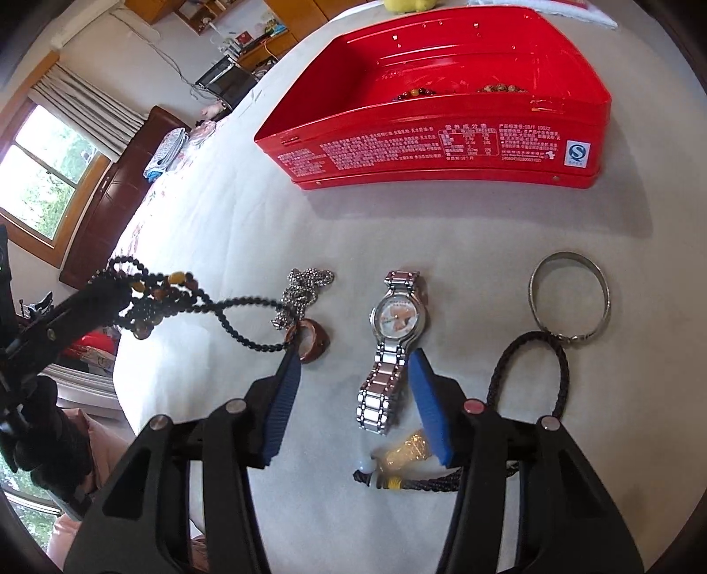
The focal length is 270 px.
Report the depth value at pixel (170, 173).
157.4 cm
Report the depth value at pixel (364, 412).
12.8 cm
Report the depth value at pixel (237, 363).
19.3 cm
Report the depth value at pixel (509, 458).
5.7 cm
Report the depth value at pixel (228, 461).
5.2 cm
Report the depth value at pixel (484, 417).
6.7 cm
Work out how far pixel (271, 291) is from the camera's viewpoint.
20.2 cm
